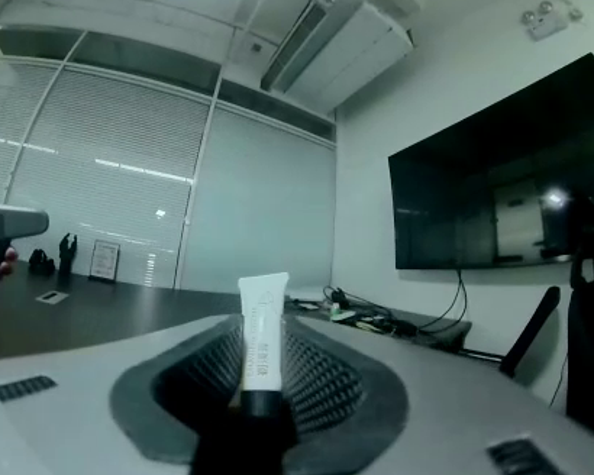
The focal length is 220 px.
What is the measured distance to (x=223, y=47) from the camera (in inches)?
60.54

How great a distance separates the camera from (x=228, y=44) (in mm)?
1563

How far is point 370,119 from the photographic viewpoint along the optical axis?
1.863 metres

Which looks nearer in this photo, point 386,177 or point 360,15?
point 360,15

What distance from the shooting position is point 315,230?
1.950 meters

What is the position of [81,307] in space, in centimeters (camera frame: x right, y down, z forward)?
(-75.1, 28.6, 55.3)

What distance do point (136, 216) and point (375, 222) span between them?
173.3cm

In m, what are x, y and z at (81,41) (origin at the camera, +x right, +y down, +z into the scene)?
(-1.737, -1.606, 0.822)

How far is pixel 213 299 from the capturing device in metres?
1.243

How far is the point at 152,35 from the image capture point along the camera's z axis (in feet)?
3.801

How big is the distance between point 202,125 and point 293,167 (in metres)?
0.853

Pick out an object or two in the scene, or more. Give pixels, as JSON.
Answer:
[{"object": "wall screen", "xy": [519, 184]}, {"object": "tube", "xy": [261, 335]}]

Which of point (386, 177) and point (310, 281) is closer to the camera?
point (386, 177)

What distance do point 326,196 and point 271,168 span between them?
0.604 meters

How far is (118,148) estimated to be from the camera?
1098mm

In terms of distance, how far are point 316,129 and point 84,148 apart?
6.680 ft

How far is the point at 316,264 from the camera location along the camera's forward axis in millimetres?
1939
